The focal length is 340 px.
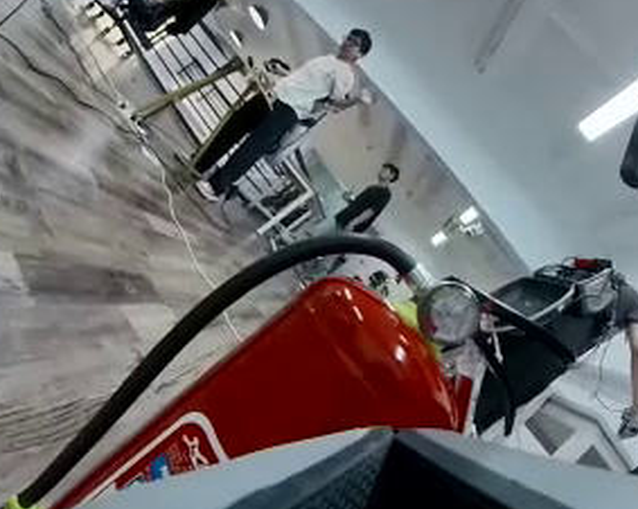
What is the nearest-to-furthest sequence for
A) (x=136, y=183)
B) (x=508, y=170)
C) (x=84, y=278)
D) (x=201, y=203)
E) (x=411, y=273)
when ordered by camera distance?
(x=411, y=273)
(x=84, y=278)
(x=136, y=183)
(x=201, y=203)
(x=508, y=170)

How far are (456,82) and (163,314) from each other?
4248 millimetres

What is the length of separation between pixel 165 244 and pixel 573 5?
3489 mm

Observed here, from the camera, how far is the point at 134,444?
0.179m

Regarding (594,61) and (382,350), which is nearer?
(382,350)

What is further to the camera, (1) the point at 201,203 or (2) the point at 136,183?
(1) the point at 201,203

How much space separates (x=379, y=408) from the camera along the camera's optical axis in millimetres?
150

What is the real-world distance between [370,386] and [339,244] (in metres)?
0.091

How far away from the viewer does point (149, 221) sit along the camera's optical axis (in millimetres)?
1141

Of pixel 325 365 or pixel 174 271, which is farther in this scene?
pixel 174 271

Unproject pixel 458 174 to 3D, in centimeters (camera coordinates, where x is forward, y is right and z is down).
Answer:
(353.8, 153.4, -91.1)

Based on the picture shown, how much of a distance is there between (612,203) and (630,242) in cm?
48.3

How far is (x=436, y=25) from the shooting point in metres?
3.648

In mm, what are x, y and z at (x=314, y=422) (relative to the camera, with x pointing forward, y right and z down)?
(152, -4, 79)

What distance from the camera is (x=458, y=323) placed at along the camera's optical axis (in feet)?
0.576

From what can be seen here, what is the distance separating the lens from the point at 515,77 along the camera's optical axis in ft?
10.389

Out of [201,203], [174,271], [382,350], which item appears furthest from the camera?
[201,203]

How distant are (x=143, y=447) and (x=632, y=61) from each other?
3.523 metres

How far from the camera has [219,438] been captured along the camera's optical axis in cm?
15.8

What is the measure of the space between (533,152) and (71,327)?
438.8 cm

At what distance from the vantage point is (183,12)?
2.989 meters

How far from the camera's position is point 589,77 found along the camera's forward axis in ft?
7.606

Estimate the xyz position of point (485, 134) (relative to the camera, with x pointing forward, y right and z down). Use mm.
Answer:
(3651, 1954, -1479)
